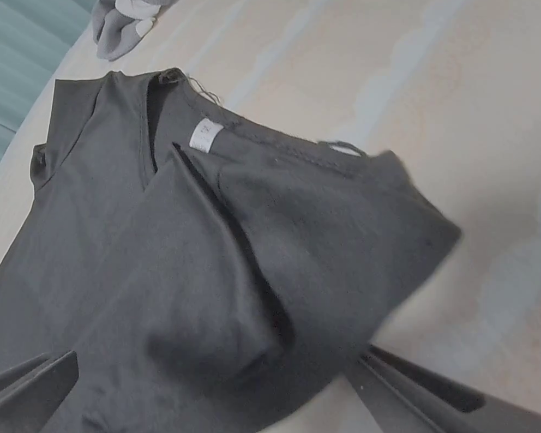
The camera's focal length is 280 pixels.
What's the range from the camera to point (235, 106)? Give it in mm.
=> Approximately 155 mm
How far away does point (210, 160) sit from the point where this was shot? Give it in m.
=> Approximately 0.135 m
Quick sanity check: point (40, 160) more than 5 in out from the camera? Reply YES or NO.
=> YES
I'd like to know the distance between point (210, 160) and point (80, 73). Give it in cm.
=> Approximately 52.5 cm
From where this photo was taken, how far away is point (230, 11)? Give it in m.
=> Approximately 0.202 m
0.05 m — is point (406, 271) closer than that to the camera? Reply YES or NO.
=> NO
